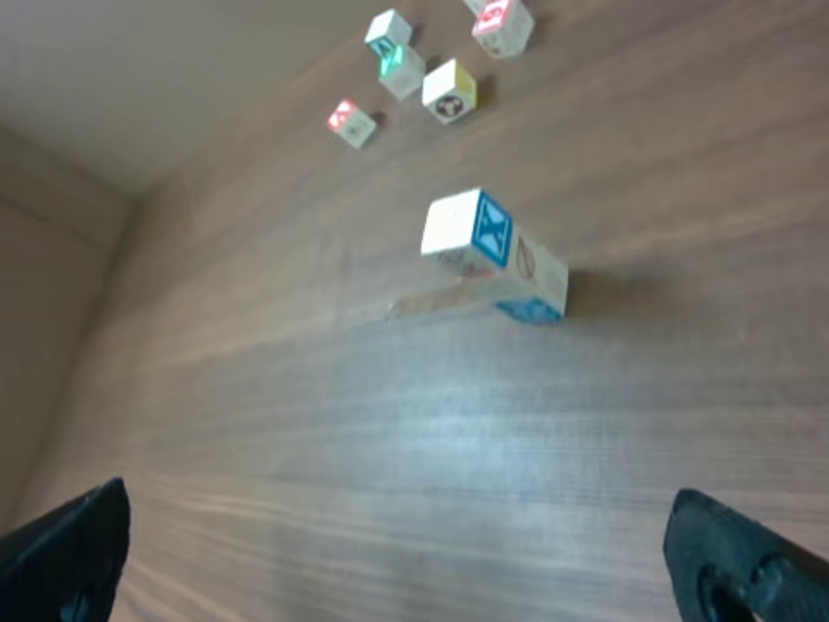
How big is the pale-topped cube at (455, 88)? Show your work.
Physical span ~ 4.0 cm
Edge pixels: (429, 108), (471, 76)
Span in the image = sqrt((471 - 429)**2 + (108 - 76)**2) = 53 px
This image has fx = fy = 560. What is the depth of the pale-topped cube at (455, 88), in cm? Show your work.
Distance from the camera = focal length * physical span / span in the image = 560 * 4.0 / 53 = 42.3 cm
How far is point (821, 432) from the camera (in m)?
0.209
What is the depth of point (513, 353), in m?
0.318
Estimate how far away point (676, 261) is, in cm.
27.3
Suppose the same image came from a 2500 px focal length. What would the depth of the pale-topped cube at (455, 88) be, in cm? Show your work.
Distance from the camera = focal length * physical span / span in the image = 2500 * 4.0 / 53 = 188.7 cm
